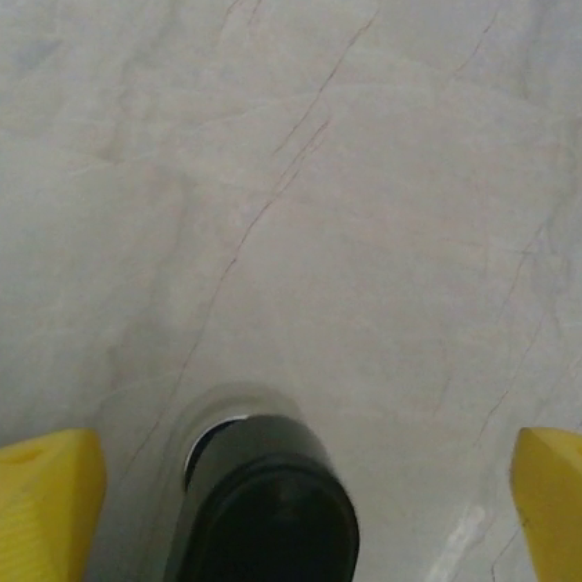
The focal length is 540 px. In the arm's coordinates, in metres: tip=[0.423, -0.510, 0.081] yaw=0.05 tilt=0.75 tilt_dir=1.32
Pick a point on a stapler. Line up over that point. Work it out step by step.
Stapler: pixel (267, 516)
Spot straight below the gripper: (307, 457)
Gap right in the picture ≈ -0.008 m
Gap up in the picture ≈ -0.008 m
Picture right, in the arm's axes = (cos(yaw), sin(yaw)) = (cos(0.05), sin(0.05)) = (0.999, 0.050)
Picture up, in the arm's axes = (-sin(yaw), cos(yaw)) = (-0.050, 0.999)
Move = gap right × picture right + gap up × picture up = -0.008 × (0.999, 0.050) + (-0.008) × (-0.050, 0.999) = (-0.008, -0.008) m
Goal = tip + move = (0.423, -0.510) + (-0.008, -0.008) = (0.415, -0.518) m
Distance to move = √((-0.008)² + (-0.008)²) = 0.011 m
Lined up before moving (within 0.02 m)? 0.011 < 0.02, so yes
